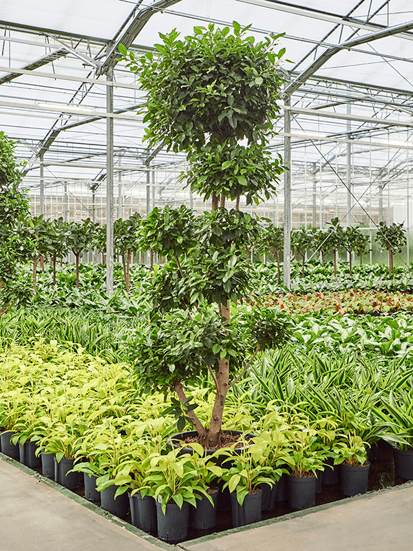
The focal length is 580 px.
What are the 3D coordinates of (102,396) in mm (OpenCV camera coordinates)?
(-742, 860, 4109)

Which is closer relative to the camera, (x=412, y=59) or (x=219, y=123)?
(x=219, y=123)

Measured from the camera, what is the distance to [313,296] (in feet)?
31.9

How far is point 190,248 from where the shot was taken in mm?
3148

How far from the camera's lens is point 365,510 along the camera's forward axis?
109 inches

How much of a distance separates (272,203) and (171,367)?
17.1 m

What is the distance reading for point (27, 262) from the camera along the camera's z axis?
6.97m

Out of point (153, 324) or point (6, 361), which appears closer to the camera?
point (153, 324)

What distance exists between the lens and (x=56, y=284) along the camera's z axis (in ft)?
36.1

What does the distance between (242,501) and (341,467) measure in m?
0.73

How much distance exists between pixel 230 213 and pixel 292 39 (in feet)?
26.1

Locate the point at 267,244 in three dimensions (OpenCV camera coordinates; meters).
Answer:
(1.40, -0.70, 13.24)

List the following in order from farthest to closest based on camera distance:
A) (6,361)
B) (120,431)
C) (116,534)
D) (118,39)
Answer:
1. (118,39)
2. (6,361)
3. (120,431)
4. (116,534)

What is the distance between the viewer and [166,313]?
10.7 feet

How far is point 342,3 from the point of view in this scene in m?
9.00

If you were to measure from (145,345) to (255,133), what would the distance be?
135 cm

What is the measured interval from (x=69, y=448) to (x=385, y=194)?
46.7ft

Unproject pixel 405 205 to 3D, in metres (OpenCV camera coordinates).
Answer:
(5.45, -1.91, 15.80)

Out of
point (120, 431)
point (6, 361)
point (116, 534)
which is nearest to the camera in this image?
point (116, 534)

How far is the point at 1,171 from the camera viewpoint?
566 centimetres

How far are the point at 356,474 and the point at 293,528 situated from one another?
0.69 m

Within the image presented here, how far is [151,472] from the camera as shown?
2.86m

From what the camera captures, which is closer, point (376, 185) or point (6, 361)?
point (6, 361)
